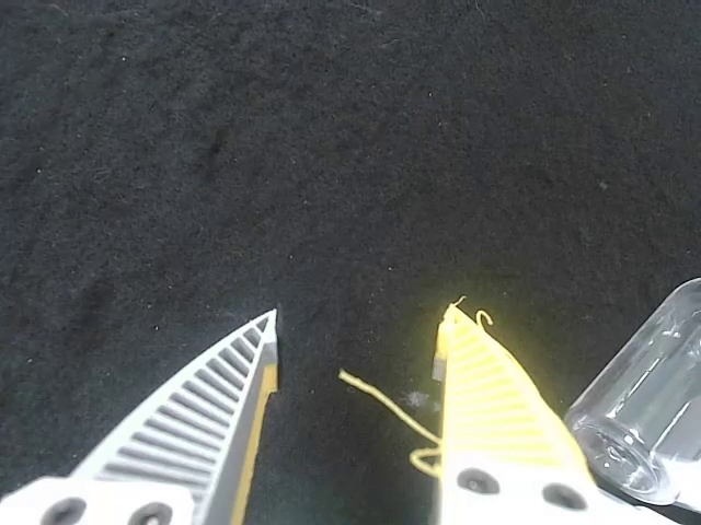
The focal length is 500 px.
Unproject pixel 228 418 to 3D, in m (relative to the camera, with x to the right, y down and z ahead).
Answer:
(-0.021, 0.032, 0.096)

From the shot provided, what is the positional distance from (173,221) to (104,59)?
0.076 metres

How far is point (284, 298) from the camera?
18.9 centimetres

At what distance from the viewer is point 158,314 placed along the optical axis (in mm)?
178

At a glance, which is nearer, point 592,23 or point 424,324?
point 424,324

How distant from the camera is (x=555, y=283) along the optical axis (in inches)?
8.25

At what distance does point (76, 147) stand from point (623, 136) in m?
0.242

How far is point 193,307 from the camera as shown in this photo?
0.594 feet

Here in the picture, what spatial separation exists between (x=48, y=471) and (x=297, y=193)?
0.420 feet

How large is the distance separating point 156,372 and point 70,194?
7.4 centimetres

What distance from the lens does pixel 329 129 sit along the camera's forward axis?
0.212 m

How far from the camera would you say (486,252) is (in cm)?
20.9

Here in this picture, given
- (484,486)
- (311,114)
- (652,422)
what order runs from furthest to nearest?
(311,114) → (652,422) → (484,486)

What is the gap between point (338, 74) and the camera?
0.722 feet

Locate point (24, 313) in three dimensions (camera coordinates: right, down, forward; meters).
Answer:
(-0.107, 0.020, 0.171)

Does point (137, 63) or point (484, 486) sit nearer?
point (484, 486)

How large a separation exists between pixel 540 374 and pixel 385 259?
7.6 centimetres

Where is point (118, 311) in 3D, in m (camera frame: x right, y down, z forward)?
(-0.077, 0.020, 0.176)

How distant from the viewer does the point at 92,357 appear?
0.170 m

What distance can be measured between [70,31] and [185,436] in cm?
18.8

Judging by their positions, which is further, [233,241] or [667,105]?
[667,105]

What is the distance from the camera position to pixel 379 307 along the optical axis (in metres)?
0.194

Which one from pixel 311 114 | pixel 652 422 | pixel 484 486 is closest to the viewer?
pixel 484 486
